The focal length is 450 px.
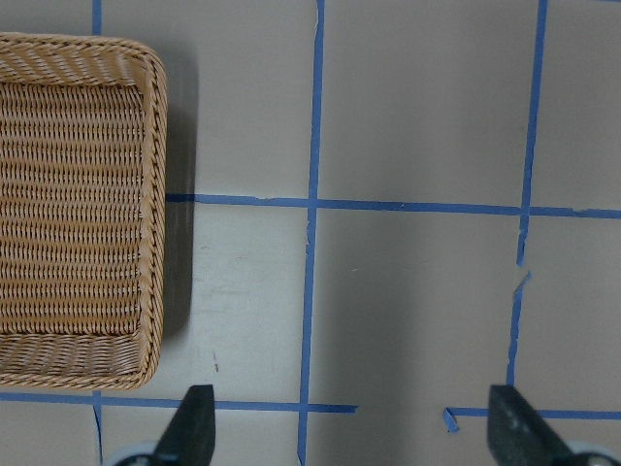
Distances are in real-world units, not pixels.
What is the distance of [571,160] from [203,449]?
20.10 inches

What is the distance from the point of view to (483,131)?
0.50m

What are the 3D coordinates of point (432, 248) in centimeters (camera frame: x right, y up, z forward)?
(13.5, -1.5, 50.9)

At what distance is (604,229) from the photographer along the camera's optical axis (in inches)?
20.07

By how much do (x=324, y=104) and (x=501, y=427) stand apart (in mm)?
412

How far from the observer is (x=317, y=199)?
50.2 cm

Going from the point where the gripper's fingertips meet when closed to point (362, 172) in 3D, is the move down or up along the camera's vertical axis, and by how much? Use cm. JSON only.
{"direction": "up", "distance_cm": 12.7}

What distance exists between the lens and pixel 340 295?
0.51 meters

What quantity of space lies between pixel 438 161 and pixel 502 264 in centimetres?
13.8

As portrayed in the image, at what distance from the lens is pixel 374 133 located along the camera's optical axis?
49.6 cm

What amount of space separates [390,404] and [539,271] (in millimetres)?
230

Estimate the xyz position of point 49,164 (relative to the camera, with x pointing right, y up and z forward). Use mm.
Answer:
(-286, 76, 486)

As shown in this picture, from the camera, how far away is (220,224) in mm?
503

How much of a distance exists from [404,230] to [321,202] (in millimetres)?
98

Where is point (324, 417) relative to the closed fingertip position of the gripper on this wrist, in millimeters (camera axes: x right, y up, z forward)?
(1, -156, 365)

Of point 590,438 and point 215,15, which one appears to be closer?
point 215,15

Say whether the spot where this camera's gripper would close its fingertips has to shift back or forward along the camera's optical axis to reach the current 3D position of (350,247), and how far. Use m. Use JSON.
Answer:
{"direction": "forward", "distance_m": 0.347}

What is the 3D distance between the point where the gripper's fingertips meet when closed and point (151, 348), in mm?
341

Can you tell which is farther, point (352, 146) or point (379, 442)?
point (379, 442)

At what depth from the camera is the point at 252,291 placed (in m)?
0.51

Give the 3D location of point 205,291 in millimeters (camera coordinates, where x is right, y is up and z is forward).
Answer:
(-122, -64, 510)

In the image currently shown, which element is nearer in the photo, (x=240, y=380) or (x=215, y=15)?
(x=215, y=15)

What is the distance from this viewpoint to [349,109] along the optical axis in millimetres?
493

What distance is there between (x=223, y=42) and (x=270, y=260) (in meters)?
0.24

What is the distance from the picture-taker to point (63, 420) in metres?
0.52
